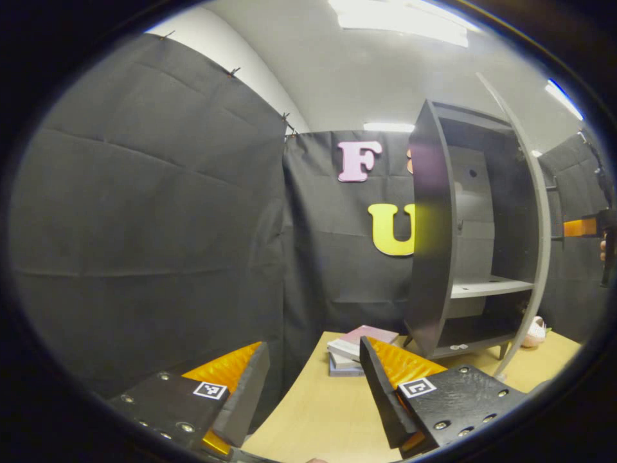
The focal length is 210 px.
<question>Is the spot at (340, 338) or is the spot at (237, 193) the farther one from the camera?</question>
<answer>The spot at (237, 193)</answer>
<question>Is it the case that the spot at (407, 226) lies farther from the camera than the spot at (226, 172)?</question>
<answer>Yes</answer>
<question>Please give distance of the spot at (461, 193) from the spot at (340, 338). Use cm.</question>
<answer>83.0cm</answer>
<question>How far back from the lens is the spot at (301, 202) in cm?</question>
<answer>123.8cm</answer>
